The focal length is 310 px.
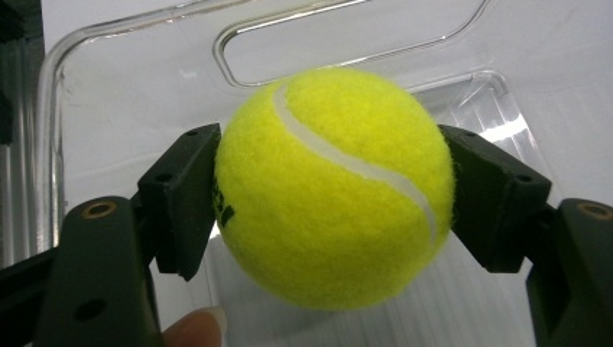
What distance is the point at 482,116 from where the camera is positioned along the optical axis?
0.140 metres

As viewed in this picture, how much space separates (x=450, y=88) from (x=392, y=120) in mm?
85

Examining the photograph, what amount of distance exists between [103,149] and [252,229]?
11.8cm

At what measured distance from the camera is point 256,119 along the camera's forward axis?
0.081m

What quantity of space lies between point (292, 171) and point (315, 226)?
0.044 ft

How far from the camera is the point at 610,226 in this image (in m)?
0.065

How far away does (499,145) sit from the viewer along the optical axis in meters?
0.136

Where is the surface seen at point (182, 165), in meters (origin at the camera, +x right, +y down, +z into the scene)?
(-0.032, -0.002, 0.081)

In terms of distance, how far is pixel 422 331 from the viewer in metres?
0.120

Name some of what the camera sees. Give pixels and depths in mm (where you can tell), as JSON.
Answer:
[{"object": "fuzzy yellow tennis ball", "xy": [333, 184], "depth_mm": 70}, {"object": "clear plastic tray", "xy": [129, 93]}]

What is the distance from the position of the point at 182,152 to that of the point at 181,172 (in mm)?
12

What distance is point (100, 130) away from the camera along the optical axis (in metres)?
0.156

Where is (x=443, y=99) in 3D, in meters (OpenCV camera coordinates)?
(0.062, -0.034, 0.142)

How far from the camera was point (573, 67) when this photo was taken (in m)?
0.144

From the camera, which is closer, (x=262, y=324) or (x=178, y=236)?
(x=178, y=236)

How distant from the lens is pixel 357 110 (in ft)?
0.246

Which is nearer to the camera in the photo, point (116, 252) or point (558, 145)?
point (116, 252)

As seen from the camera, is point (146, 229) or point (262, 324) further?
point (262, 324)
